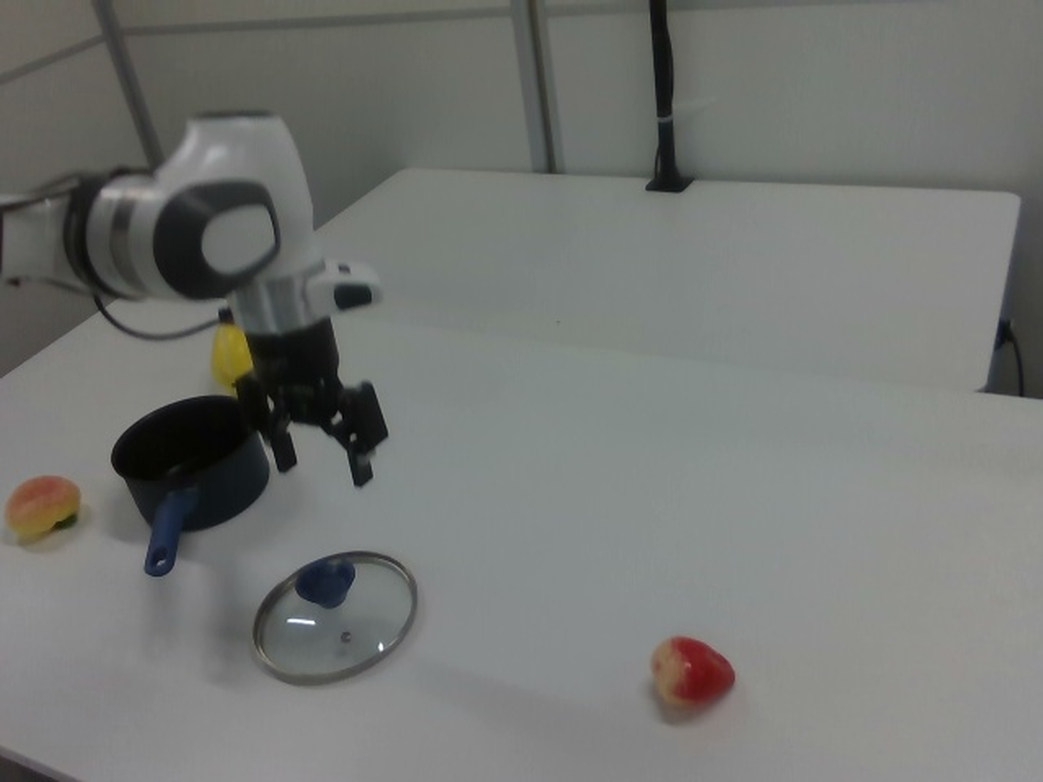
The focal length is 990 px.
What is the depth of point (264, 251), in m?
0.759
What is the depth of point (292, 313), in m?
0.824
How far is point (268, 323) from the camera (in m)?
0.823
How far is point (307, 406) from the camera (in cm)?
88.0
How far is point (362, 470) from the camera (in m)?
0.905
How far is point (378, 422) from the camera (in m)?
0.887
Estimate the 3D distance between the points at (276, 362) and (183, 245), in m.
0.166
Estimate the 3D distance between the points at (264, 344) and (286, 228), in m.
0.105
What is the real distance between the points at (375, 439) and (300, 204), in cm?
21.7
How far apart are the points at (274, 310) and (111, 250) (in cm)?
14.0
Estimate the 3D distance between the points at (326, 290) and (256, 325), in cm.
6.5
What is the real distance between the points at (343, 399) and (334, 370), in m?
0.027
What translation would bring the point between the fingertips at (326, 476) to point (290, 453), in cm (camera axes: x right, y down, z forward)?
-3.8, -2.1, 1.7
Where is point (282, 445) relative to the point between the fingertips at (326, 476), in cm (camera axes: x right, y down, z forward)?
-4.3, -2.9, 0.5
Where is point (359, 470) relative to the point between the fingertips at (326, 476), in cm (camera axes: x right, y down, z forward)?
3.7, -0.9, -3.7
